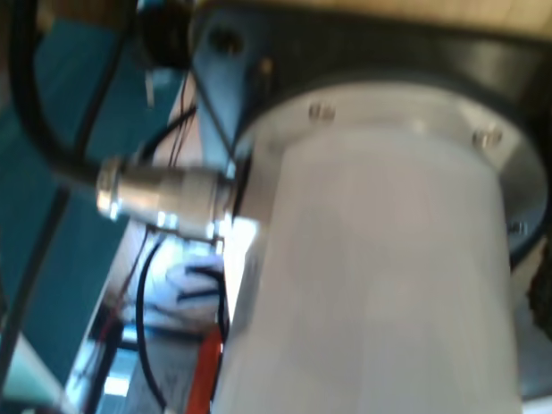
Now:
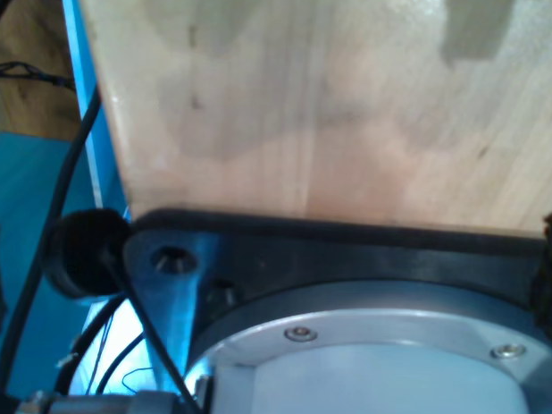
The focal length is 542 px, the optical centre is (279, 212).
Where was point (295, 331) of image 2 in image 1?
[318, 107]
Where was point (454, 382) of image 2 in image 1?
[436, 149]
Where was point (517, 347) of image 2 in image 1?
[494, 130]
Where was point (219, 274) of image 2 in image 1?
[261, 56]
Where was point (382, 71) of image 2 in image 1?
out of view
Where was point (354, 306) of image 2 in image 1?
[363, 82]
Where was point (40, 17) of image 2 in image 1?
out of view
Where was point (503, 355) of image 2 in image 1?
[483, 140]
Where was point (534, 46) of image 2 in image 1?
out of view
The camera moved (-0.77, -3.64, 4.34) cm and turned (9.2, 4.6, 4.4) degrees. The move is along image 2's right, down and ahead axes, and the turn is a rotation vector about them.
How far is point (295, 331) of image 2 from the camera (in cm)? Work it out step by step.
Match in image 1: (318, 107)
Lens distortion: small
Corrected for the turn = (318, 107) rotated by (-9.2, -4.6, -4.4) degrees = (269, 194)
Parallax in y = 194 - 331 = -137 px
Pixels from centre = 194 - 212 = -18 px
Depth = (focal length · move down - pixels from centre · move ahead) / parallax = (542 · (-3.64) - (-18) · 4.34) / (-137) = (-1972.88 - (-78.12)) / (-137) = -1894.76 / (-137) = 13.8 cm
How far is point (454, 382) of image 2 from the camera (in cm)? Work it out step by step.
Match in image 1: (436, 149)
Lens distortion: small
Corrected for the turn = (436, 149) rotated by (-9.2, -4.6, -4.4) degrees = (387, 227)
Parallax in y = 227 - 382 = -155 px
Pixels from centre = 227 - 212 = 15 px
Depth = (focal length · move down - pixels from centre · move ahead) / parallax = (542 · (-3.64) - 15 · 4.34) / (-155) = (-1972.88 - 65.1) / (-155) = -2037.98 / (-155) = 13.1 cm
